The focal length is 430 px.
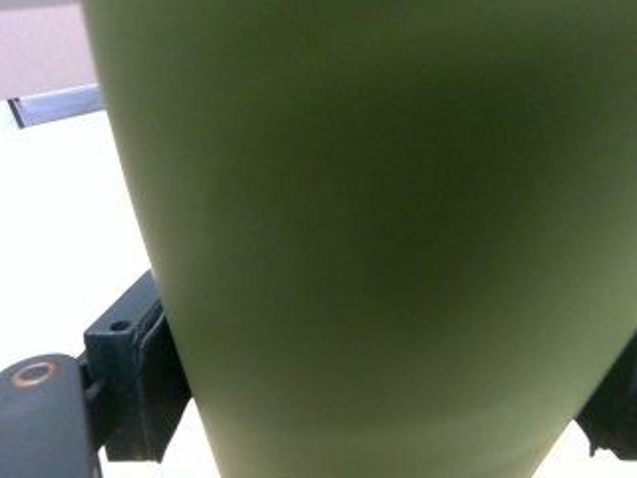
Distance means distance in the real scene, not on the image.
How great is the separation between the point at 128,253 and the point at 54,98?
2.387 m

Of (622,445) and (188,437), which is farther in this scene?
(188,437)

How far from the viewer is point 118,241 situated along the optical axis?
253mm

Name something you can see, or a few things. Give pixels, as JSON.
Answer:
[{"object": "bottle", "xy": [426, 230]}]

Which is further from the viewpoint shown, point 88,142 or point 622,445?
point 88,142

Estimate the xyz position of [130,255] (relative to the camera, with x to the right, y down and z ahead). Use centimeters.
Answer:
(-10.5, 0.9, 24.3)

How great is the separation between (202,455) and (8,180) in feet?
0.862

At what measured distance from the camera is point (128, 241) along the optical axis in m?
0.253

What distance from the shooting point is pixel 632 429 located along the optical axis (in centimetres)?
6.9

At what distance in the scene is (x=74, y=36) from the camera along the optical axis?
135.9cm

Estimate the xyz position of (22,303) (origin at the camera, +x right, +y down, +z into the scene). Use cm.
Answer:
(-14.4, 3.2, 21.4)

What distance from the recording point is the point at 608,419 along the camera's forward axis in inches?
2.84

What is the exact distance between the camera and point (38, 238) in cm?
25.5

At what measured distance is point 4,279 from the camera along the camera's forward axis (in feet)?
0.746

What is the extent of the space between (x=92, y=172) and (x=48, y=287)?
0.124m

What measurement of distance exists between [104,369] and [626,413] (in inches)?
3.25

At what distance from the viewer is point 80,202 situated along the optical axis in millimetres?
286

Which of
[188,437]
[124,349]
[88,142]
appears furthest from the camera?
[88,142]
